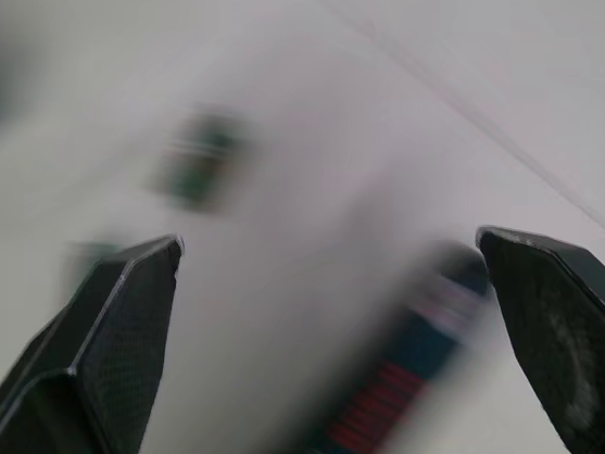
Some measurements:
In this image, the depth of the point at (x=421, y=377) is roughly 17 cm.
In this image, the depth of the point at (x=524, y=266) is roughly 8 cm.
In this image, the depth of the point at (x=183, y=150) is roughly 20 cm.
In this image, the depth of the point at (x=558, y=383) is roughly 7 cm.
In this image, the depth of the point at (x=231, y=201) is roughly 20 cm.
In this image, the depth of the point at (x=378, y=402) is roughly 17 cm.
